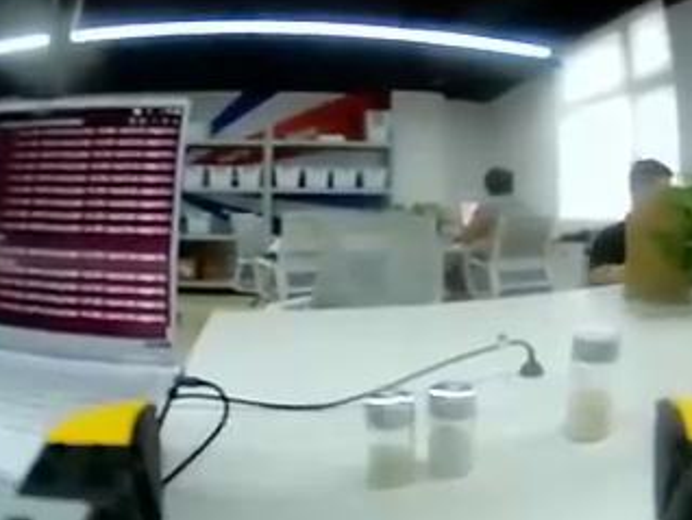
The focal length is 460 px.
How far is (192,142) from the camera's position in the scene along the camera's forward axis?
4.972 m

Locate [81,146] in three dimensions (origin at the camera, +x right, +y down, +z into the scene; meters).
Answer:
(-0.260, -0.099, 0.380)

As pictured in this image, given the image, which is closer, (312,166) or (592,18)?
(592,18)

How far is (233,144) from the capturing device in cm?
493.8

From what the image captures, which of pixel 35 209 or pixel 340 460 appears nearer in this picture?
pixel 35 209

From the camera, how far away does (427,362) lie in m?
0.763

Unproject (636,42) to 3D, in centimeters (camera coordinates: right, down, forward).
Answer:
(224.9, -168.0, 274.5)

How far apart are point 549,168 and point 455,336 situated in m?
3.894

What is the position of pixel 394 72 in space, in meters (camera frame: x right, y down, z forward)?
(0.532, -2.152, 4.936)

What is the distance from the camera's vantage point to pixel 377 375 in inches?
27.84

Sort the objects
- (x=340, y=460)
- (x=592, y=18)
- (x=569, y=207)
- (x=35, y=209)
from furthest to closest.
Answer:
(x=569, y=207)
(x=592, y=18)
(x=340, y=460)
(x=35, y=209)

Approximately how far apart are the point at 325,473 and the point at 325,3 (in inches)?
149.45

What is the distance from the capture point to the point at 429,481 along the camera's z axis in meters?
0.400

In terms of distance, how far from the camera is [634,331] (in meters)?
0.819

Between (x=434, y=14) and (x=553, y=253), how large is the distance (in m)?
2.289

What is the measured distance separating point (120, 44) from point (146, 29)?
138.0cm

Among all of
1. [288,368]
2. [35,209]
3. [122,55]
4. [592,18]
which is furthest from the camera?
[122,55]

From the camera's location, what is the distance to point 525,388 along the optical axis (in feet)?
1.999

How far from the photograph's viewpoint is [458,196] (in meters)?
5.023

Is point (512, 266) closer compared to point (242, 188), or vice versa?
point (512, 266)

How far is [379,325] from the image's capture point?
1.041 metres

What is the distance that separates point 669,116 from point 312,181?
361.0cm

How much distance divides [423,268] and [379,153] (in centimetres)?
356.2
